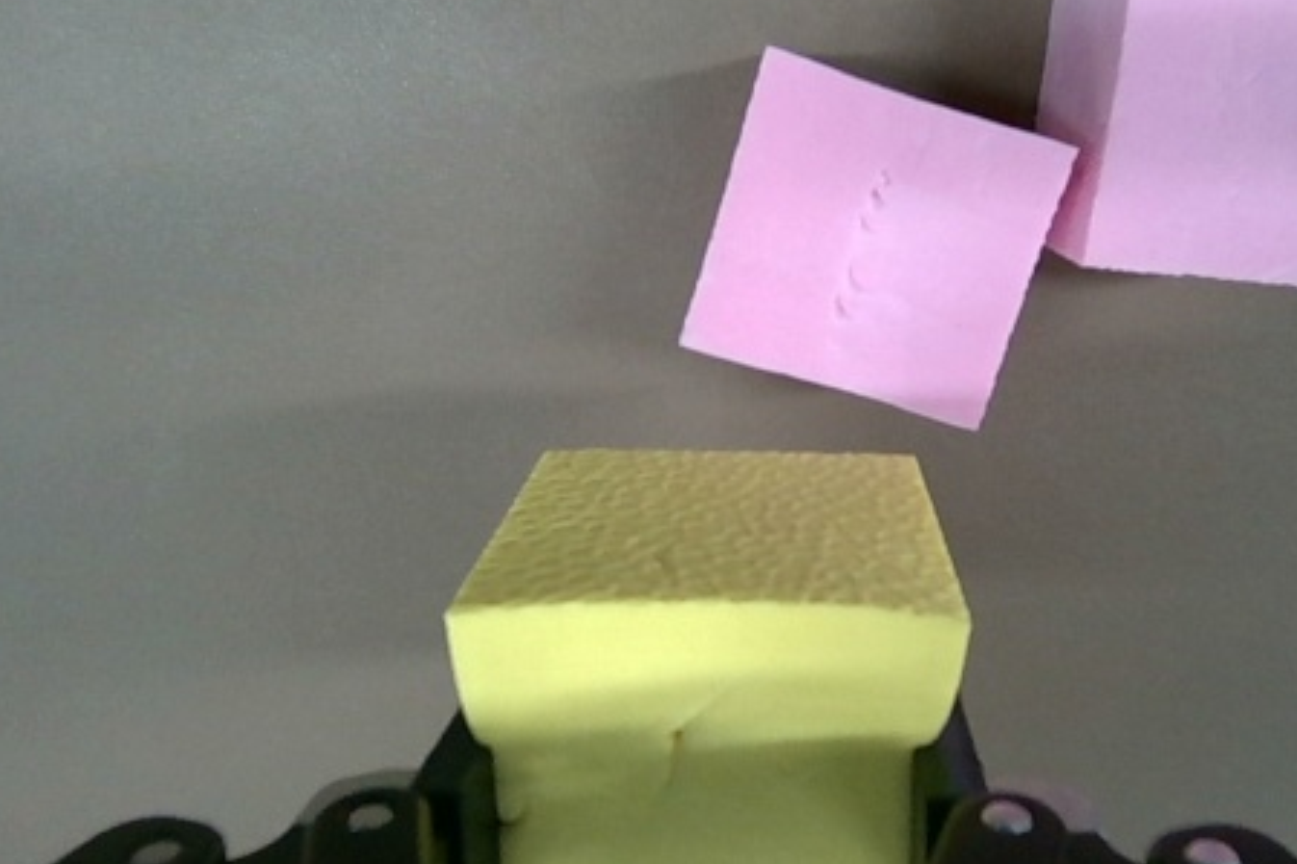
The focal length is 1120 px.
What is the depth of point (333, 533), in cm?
29.5
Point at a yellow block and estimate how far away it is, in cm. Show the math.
Position in the image: (709, 642)
Edge pixels: (478, 733), (934, 733)
Apparent size = 934 - 478 = 456 px
Physical size ≈ 5.5 cm
Distance = focal length × physical size / apparent size = 1120 × 5.5 / 456 = 13.5 cm
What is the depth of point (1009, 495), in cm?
29.4
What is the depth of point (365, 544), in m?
0.296
